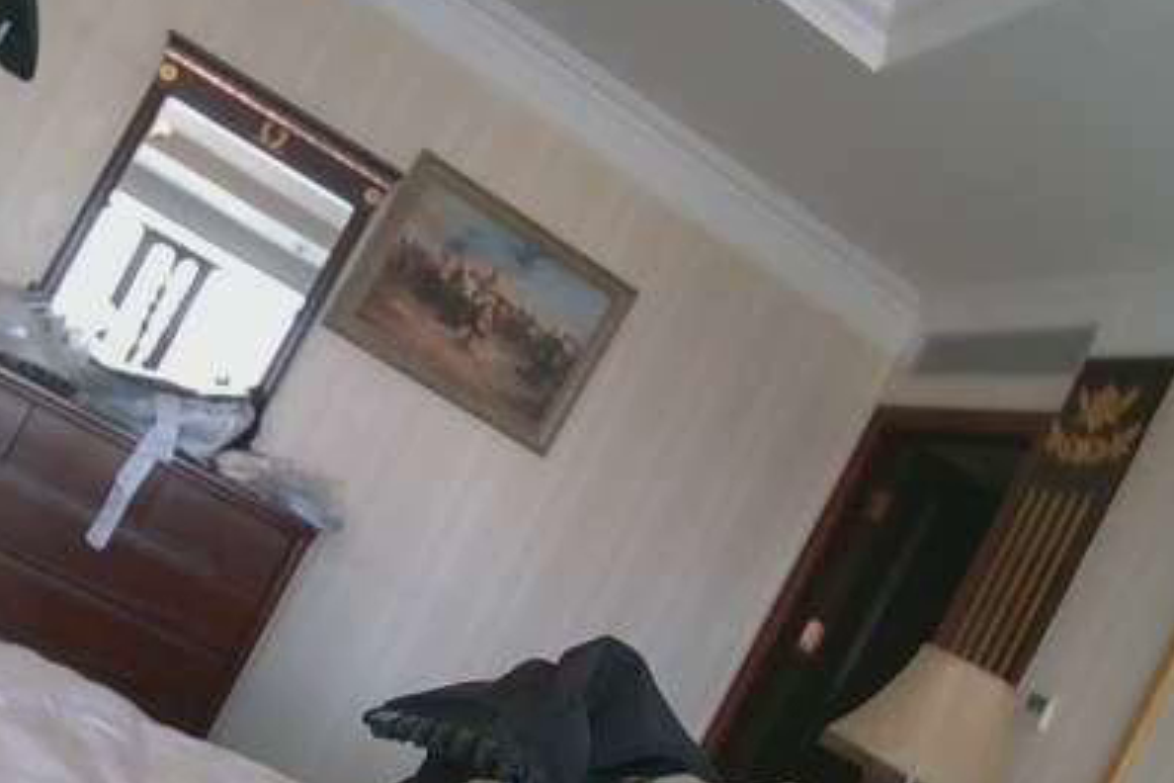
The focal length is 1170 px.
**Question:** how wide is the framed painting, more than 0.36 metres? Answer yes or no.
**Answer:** yes

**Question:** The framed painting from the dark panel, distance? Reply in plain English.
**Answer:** 1.76 metres or so.

